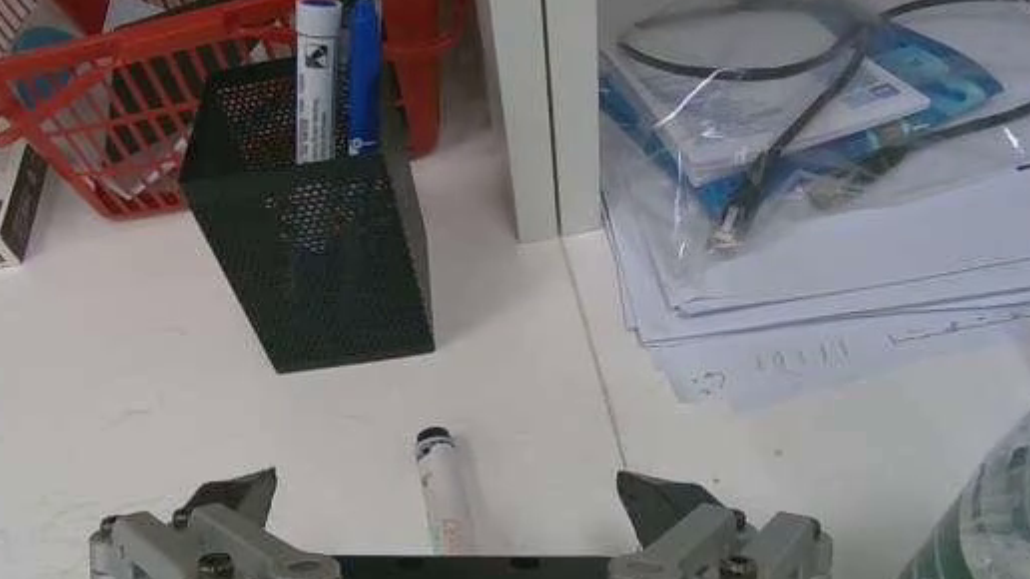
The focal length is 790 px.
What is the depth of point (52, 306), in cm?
40.1
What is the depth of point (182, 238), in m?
0.416
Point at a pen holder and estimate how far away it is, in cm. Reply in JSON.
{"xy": [320, 244], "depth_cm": 28.6}
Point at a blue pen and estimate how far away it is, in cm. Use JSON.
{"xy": [368, 42], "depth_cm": 27.8}
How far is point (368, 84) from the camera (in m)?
0.284
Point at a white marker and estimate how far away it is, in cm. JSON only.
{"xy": [320, 14], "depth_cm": 27.5}
